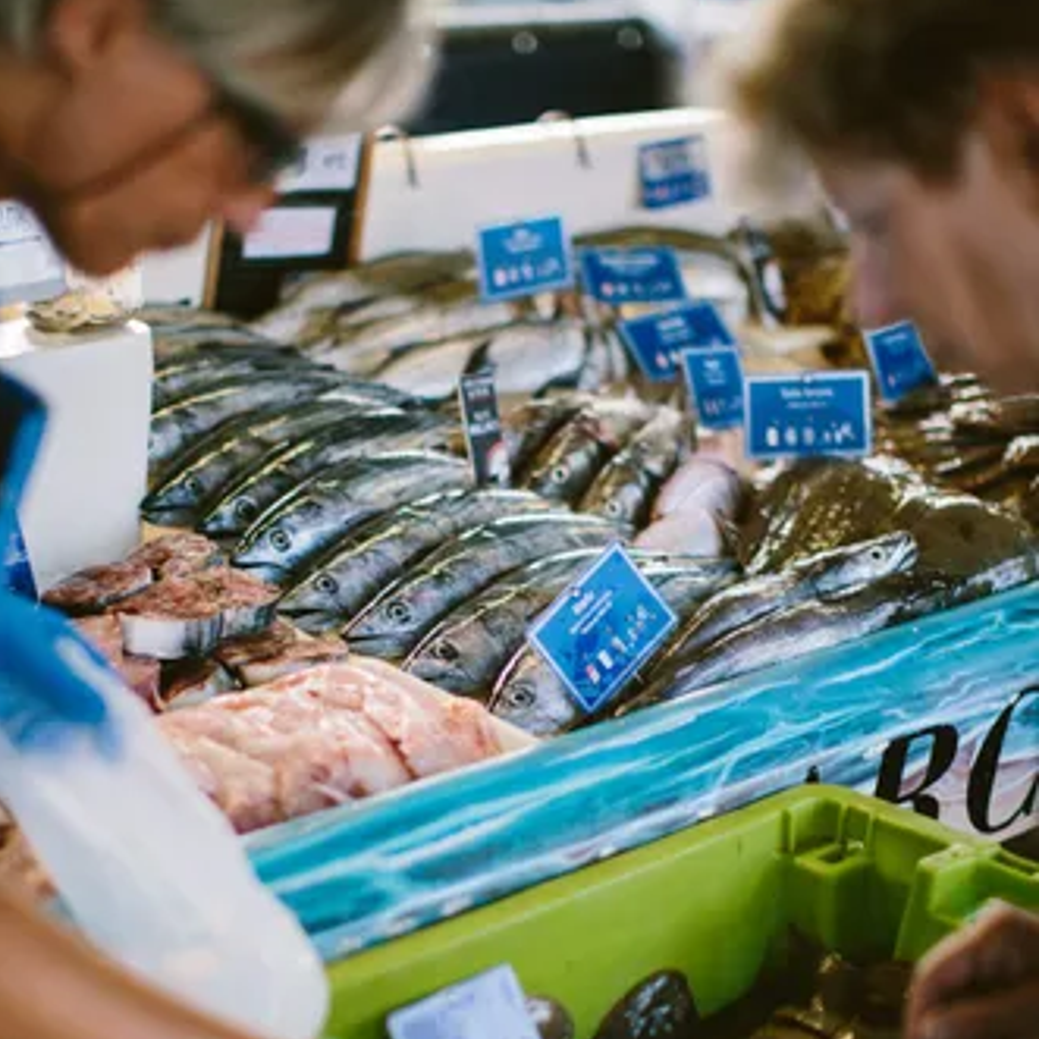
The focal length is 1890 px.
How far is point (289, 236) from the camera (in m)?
4.801
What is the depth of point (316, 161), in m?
4.805
